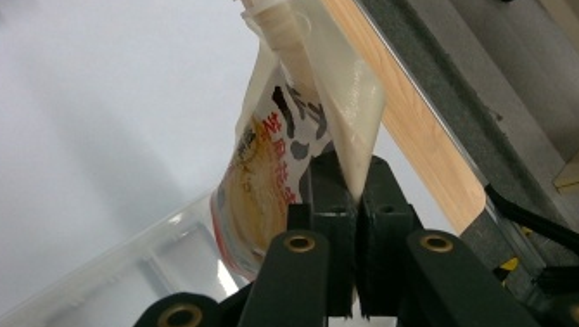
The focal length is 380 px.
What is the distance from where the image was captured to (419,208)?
0.387 m

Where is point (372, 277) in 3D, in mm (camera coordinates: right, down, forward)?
(17, 24, 77)

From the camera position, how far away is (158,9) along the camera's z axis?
1.158 feet

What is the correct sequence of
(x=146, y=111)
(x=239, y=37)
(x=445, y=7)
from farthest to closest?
(x=445, y=7), (x=239, y=37), (x=146, y=111)

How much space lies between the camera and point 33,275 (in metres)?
0.267

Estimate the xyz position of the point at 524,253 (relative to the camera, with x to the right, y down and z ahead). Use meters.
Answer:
(0.790, 0.303, 1.213)

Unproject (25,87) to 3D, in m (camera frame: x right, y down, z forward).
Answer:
(-0.202, -0.058, 0.298)

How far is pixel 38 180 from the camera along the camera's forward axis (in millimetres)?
284

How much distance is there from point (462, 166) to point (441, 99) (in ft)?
3.141

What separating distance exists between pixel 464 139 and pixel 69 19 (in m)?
1.259

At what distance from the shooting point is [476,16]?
58.61 inches

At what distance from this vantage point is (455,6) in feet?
4.799

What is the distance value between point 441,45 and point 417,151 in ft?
3.659

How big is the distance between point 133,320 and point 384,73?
361 mm

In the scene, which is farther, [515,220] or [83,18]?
[515,220]

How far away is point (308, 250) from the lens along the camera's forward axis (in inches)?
2.68

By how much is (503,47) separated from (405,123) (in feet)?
4.481

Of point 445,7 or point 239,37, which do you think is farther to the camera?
point 445,7

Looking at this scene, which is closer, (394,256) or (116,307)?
(394,256)

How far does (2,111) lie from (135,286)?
163 millimetres

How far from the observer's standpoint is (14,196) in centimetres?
27.6

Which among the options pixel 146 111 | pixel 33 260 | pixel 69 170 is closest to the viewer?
pixel 33 260

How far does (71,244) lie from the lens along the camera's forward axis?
27.9 centimetres
